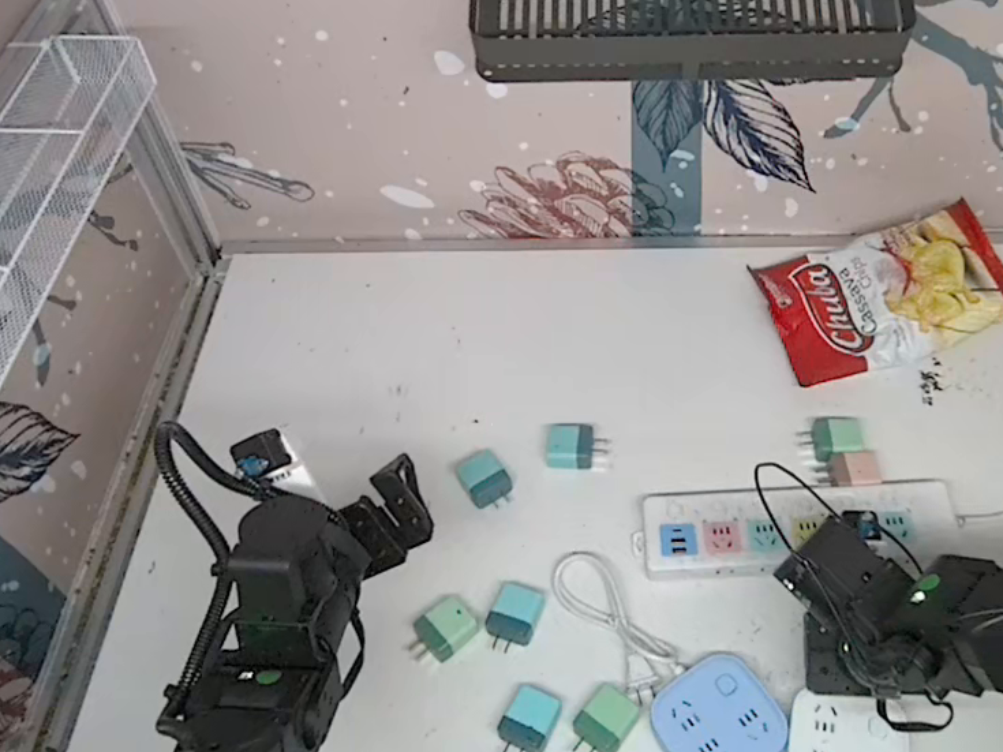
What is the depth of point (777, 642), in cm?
90.7
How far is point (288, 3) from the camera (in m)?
1.043
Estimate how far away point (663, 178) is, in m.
1.212
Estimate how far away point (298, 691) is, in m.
0.626
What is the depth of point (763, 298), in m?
1.161
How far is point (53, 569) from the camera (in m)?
0.980
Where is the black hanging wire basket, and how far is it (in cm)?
(546, 8), 95.6 cm
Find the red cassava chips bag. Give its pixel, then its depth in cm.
(872, 300), 112.2 cm
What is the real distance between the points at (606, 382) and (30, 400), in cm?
57.0
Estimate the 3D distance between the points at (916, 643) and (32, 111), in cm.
86.1
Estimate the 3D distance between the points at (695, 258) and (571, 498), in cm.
39.8
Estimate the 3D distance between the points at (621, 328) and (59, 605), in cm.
64.4
